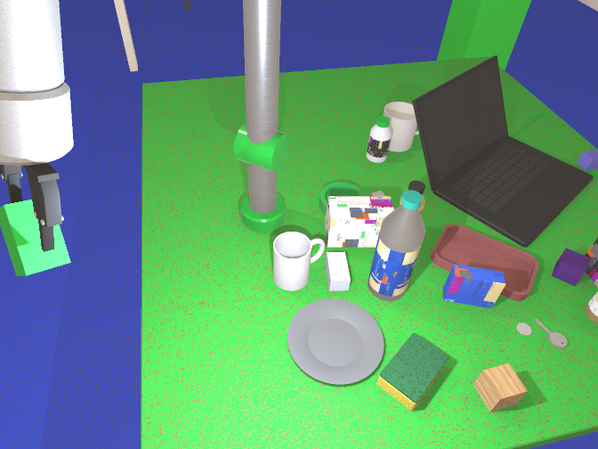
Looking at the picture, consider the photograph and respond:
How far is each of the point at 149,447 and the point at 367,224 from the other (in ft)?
1.674

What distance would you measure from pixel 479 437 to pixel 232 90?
41.83 inches

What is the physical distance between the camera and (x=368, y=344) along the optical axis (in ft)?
2.416

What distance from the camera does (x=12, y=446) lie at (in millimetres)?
1203

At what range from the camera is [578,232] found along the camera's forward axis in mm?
956

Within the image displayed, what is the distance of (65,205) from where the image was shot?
1867 mm

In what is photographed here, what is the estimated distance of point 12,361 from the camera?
4.506ft

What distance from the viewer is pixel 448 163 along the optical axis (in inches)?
40.76

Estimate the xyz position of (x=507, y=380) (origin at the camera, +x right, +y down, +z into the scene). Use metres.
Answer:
(0.304, 0.227, 0.664)

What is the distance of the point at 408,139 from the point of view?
1.115 metres

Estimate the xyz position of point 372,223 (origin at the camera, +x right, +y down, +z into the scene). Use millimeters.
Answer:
(138, -3, 852)

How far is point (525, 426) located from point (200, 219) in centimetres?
67.0

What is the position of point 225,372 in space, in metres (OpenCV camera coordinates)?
(-0.114, 0.230, 0.700)

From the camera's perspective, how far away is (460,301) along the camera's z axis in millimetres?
810

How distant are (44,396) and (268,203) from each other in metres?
0.961

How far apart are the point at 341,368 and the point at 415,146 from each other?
2.148 ft

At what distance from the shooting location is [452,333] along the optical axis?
0.769 metres

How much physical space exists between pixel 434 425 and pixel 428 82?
105.7 cm
